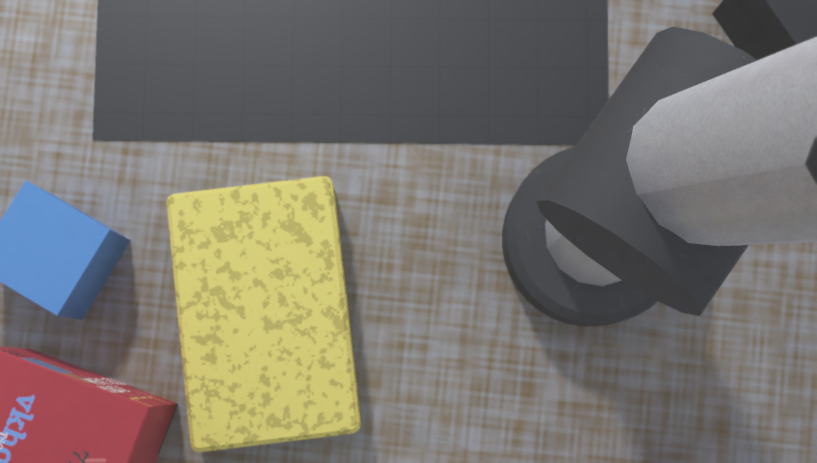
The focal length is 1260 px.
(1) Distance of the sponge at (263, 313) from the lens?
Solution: Roughly 55.7cm
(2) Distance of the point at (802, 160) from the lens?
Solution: Roughly 25.5cm
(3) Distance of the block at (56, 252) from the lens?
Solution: Roughly 54.6cm
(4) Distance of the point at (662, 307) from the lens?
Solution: Roughly 58.7cm
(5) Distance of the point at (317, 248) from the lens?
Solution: Roughly 56.1cm
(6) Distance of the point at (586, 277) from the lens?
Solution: Roughly 52.9cm
